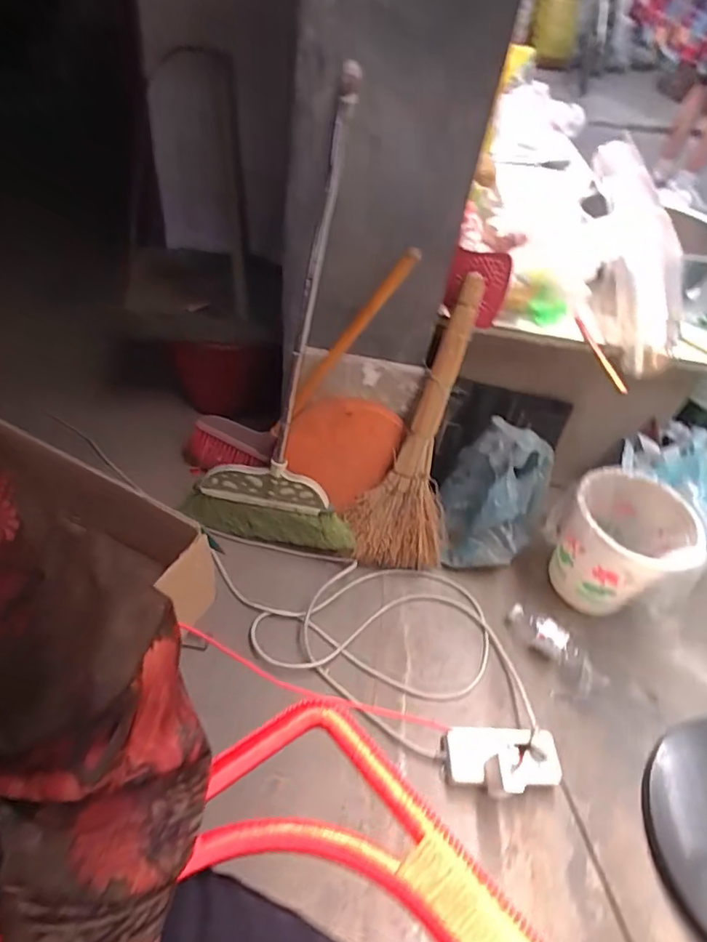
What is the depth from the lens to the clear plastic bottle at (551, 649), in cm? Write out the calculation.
Opposite edges: (512, 606), (600, 689)
Physical size across the view ≈ 22.8 cm
Size in the image = √((600 − 512)² + (689 − 606)²) = 121 px
Focal length ≈ 540 px
Depth = focal length × physical size / size in the image = 540 × 22.8 / 121 = 101.8 cm
